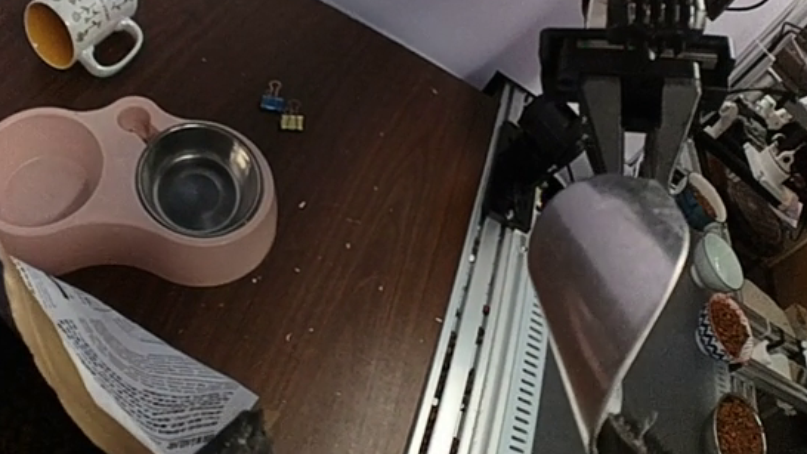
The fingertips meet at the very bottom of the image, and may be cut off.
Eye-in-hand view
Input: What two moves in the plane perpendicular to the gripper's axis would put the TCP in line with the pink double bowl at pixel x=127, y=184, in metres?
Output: Move 0.26 metres to the left and 0.06 metres down.
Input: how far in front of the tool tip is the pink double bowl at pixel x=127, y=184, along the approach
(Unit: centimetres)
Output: About 27 centimetres along the axis.
